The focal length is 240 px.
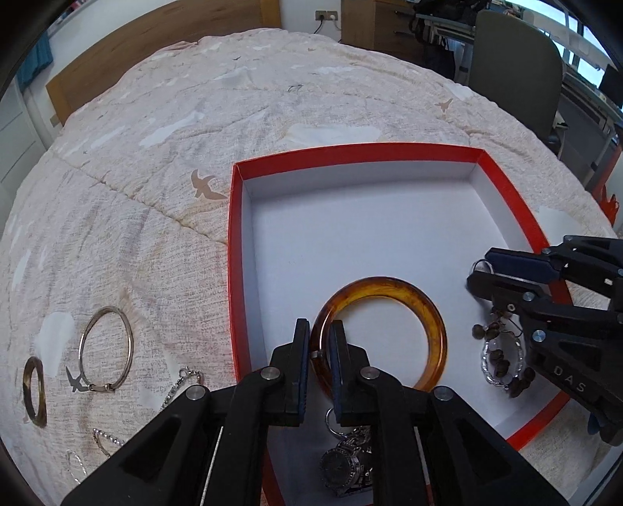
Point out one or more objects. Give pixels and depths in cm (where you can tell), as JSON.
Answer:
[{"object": "small dark bangle", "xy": [33, 391]}, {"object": "thin silver bangle", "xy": [106, 350]}, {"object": "fine chain", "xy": [103, 438]}, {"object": "watch", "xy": [345, 465], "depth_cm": 8.3}, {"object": "beaded bracelet", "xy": [500, 356]}, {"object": "bedspread", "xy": [164, 148], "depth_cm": 24.3}]

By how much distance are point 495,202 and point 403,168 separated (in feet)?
0.289

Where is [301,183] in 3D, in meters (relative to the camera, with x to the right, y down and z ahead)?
(-0.010, -0.057, 0.160)

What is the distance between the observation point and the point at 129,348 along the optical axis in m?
0.115

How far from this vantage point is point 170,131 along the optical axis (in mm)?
273

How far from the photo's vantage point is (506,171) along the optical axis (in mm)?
194

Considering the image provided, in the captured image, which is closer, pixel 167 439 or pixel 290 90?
pixel 167 439

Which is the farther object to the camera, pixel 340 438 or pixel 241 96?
pixel 241 96

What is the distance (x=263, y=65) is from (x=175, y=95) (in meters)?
0.241

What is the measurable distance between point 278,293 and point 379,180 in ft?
0.367

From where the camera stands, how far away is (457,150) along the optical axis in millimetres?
155

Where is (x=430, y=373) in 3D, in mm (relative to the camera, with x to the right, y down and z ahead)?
(61, 57, 108)

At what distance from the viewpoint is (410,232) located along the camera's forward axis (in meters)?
0.155

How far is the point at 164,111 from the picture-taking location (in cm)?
33.6

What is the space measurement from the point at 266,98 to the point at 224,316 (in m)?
0.343

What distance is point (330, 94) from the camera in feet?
0.971

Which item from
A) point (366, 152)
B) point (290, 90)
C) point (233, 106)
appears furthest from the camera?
point (290, 90)

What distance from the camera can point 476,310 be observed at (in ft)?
0.418
